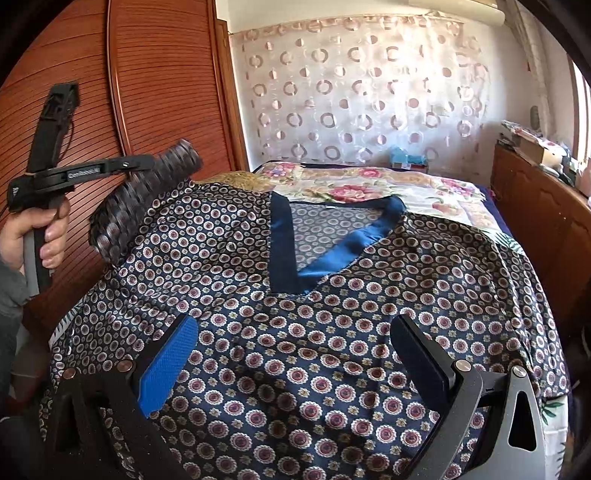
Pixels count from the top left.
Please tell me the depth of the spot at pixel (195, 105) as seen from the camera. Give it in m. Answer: 1.0 meters
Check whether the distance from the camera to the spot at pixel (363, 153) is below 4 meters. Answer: yes
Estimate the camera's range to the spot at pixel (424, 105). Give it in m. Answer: 1.5 meters
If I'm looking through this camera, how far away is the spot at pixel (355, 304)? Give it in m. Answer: 0.2 meters
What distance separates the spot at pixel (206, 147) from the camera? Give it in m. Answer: 1.1 meters
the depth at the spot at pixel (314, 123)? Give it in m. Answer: 1.9 meters
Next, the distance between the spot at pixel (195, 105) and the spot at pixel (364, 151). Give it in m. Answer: 1.4 meters
